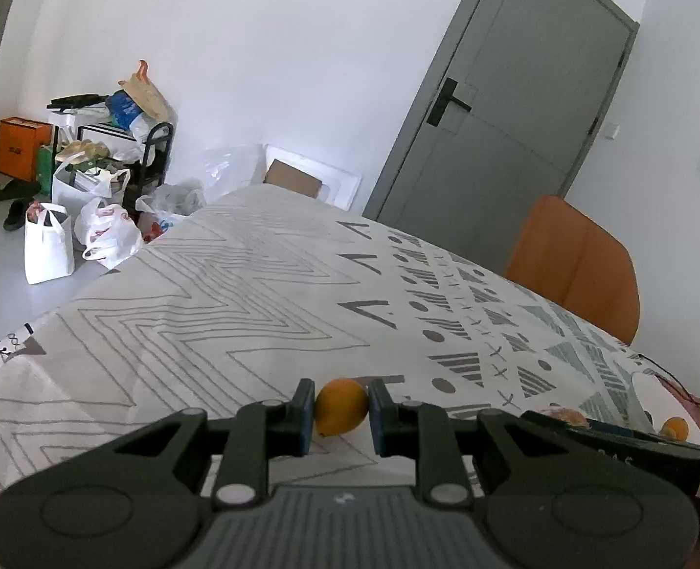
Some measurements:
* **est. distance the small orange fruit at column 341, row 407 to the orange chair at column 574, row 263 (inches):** 33.6
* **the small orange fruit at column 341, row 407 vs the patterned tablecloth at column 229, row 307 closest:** small orange fruit
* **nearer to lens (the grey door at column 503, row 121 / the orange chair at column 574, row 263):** orange chair
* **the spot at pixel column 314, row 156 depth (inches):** 62.7
